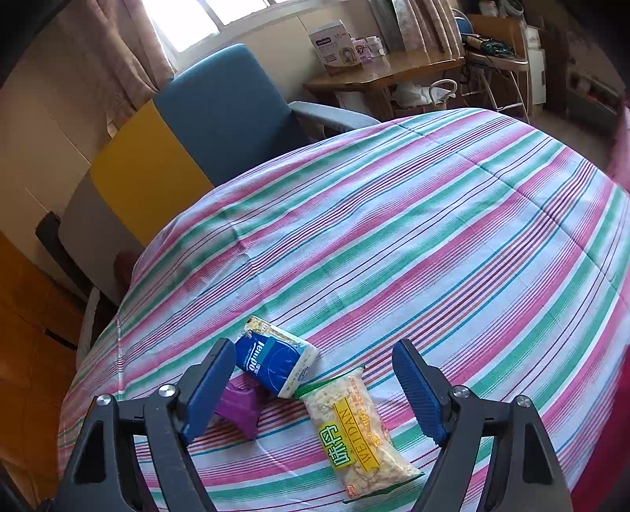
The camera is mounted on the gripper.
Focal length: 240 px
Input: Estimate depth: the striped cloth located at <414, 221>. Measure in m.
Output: The striped cloth located at <414, 221> sits about 0.24 m away.
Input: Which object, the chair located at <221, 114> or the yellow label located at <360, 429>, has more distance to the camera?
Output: The chair is farther.
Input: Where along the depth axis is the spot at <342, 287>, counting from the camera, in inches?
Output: It's about 9 in away.
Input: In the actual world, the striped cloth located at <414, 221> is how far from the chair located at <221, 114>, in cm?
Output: Roughly 74 cm in a straight line.
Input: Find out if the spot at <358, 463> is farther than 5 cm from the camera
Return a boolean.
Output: True
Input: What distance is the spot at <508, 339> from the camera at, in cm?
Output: The spot at <508, 339> sits about 14 cm away.
